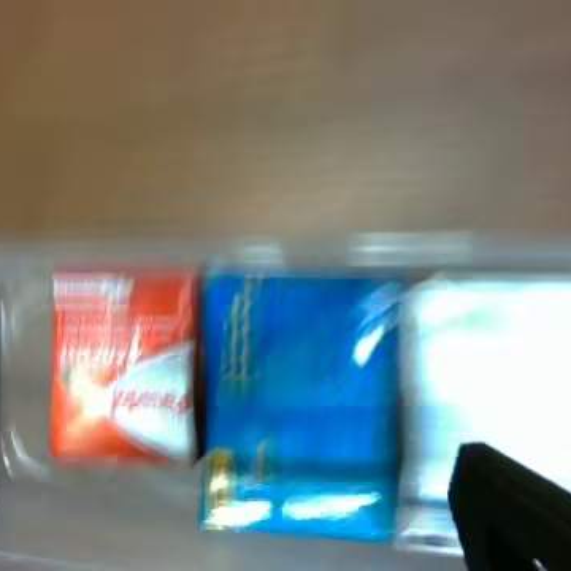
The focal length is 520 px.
Q: What would you say the width of the blue box is? [centimetres] A rough figure will do.
A: 8cm.
Q: The blue box — depth? [centimetres] A rough figure will do.
A: 23cm.
